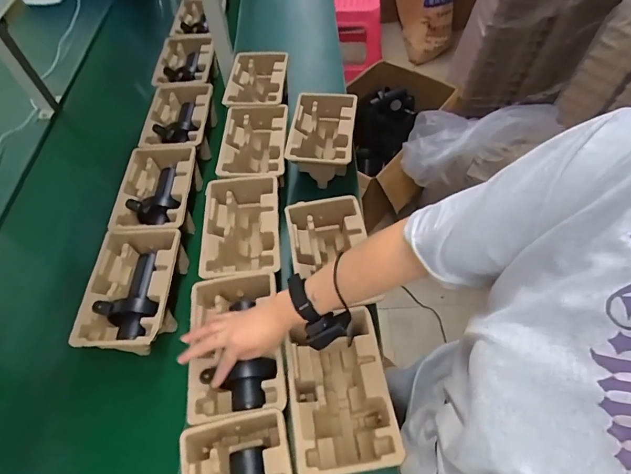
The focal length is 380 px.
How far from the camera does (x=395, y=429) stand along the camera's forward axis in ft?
1.722

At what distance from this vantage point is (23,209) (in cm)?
103.7

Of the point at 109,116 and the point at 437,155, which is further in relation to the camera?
the point at 109,116

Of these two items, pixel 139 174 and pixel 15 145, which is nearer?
pixel 139 174

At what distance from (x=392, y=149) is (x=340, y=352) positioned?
126.5 centimetres

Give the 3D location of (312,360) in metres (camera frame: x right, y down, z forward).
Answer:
(-0.006, 0.200, 0.611)

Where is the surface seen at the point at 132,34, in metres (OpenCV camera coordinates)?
(-0.694, -0.765, 1.425)

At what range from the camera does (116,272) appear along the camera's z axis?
0.712 metres

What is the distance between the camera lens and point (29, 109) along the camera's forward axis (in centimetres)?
105.4

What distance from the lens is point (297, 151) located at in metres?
0.812

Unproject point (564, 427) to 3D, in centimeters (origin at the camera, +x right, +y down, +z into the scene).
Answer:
(14.2, 10.9, 21.6)

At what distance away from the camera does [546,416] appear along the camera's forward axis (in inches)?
8.92

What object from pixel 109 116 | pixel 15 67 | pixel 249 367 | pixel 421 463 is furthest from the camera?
pixel 109 116

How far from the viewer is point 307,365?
602mm

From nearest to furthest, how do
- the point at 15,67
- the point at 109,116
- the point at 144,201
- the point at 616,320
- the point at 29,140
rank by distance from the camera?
the point at 616,320 < the point at 144,201 < the point at 15,67 < the point at 29,140 < the point at 109,116

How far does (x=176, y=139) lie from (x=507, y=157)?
34.51 inches

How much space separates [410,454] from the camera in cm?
50.4

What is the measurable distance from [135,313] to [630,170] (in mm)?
671

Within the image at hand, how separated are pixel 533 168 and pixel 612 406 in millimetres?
162

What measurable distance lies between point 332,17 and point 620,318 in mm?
1476

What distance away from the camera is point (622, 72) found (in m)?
1.150

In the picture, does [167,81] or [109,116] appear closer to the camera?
[167,81]

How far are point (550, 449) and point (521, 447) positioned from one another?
0.072ft
